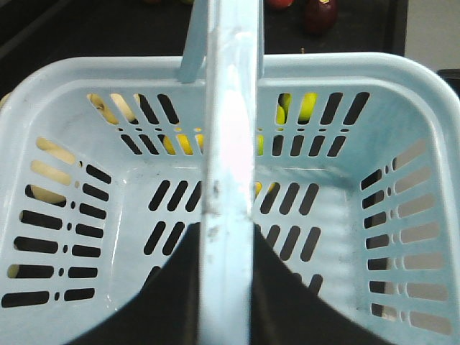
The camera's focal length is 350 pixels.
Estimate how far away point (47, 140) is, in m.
0.254
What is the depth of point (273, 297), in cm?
7.5
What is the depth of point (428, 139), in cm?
20.6
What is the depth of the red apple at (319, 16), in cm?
83.5
